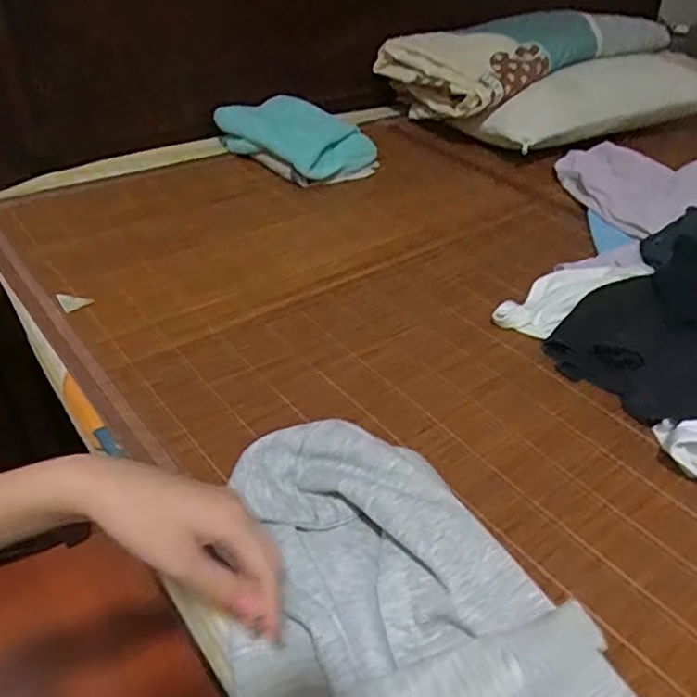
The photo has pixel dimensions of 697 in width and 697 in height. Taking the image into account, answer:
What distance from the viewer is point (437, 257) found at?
0.885 meters

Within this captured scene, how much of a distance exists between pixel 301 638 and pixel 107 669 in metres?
0.630

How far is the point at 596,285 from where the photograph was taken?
0.771 meters

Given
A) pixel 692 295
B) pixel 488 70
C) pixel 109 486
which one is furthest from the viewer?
pixel 488 70

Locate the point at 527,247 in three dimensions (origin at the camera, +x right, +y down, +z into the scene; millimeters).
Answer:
(249, -140, 895)

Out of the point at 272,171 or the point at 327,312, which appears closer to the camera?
the point at 327,312

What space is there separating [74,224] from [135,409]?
0.378 m

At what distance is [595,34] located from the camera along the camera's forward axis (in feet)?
3.841

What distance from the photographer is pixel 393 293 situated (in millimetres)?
798

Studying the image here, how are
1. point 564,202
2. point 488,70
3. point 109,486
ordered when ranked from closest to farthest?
point 109,486 → point 564,202 → point 488,70

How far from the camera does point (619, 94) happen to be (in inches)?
45.89

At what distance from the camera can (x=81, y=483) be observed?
0.334 metres

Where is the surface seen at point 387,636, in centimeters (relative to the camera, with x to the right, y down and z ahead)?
(2.7, 19.8, 44.2)

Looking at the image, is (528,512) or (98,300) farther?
(98,300)

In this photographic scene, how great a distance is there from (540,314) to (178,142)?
2.309 feet

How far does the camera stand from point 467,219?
955 mm

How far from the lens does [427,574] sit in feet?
1.514

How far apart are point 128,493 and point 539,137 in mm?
985

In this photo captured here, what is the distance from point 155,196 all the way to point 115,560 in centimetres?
57.8

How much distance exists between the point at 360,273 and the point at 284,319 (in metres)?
0.142

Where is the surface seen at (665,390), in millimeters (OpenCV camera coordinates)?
(306, 41, 620)

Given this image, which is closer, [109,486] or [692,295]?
[109,486]

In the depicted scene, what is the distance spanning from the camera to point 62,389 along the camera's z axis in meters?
0.653
